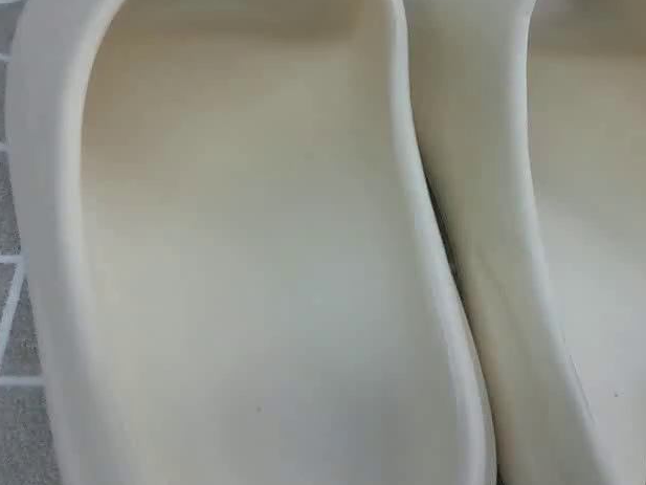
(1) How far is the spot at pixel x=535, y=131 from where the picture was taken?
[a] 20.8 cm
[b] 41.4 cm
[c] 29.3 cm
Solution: [c]
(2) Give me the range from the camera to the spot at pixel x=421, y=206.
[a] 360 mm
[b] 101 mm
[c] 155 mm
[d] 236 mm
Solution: [d]
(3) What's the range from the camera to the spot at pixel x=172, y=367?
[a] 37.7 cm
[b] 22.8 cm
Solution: [b]
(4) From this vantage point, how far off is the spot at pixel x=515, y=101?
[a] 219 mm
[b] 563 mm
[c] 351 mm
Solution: [a]
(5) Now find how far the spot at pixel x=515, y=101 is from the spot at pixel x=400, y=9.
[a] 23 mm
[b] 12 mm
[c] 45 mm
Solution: [c]
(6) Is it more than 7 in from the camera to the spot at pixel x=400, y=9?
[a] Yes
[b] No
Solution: [a]
